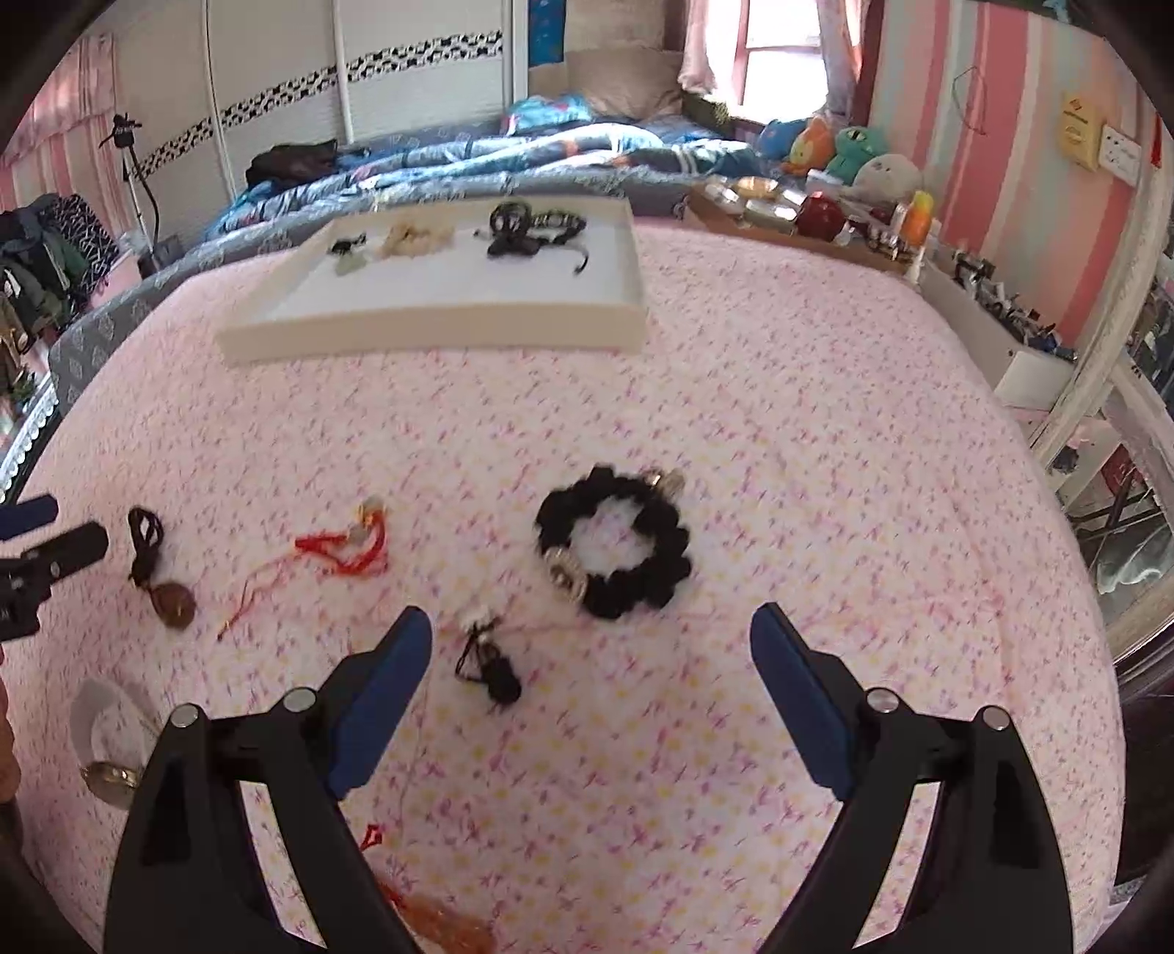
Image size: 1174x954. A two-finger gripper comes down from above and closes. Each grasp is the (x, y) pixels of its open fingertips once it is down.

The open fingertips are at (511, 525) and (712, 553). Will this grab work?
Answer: Yes

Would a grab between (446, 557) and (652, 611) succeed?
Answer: No

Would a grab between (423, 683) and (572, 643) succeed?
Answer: Yes

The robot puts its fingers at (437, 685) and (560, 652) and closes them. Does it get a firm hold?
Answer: Yes

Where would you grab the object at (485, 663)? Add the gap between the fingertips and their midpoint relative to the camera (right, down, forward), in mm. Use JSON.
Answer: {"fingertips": [[456, 688], [540, 655]], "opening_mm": 34, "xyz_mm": [-33, 69, 153]}

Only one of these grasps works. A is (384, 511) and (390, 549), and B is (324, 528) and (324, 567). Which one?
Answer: B

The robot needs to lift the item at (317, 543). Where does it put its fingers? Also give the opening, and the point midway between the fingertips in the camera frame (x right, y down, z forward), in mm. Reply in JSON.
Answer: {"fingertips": [[323, 523], [323, 572]], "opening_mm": 27, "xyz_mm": [-121, 30, 180]}

